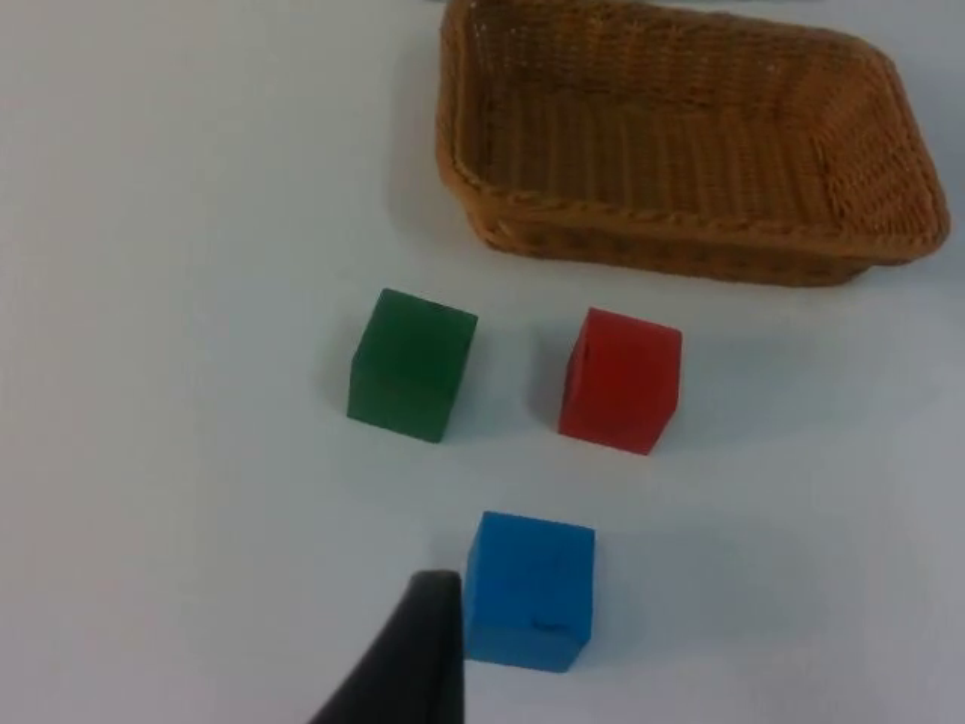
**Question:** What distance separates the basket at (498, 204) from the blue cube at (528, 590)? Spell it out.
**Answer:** twenty centimetres

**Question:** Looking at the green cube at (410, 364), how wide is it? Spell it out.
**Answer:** five centimetres

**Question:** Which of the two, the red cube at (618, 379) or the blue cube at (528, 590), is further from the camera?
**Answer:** the red cube

